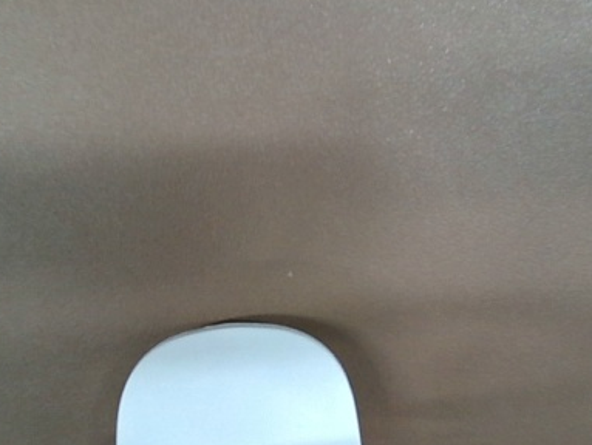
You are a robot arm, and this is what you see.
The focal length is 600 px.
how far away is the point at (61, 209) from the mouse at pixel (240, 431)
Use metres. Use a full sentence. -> As the crow flies, the mouse at pixel (240, 431) to the point at (61, 209) is 0.067 metres.
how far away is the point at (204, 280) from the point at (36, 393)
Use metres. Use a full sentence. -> As the crow flies, the point at (36, 393) to the point at (204, 280) is 0.053 metres.
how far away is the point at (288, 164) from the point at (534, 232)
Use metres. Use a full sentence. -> As the crow flies, the point at (534, 232) to the point at (288, 164) is 0.062 metres.
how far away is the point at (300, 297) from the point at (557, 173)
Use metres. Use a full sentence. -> As the crow flies, the point at (557, 173) to the point at (300, 297) is 0.068 metres.
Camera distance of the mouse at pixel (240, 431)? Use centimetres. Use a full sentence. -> The camera is separated from the mouse at pixel (240, 431) by 13.8 centimetres.
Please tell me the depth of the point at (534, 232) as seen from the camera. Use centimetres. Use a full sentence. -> The point at (534, 232) has a depth from the camera of 14.5 centimetres.
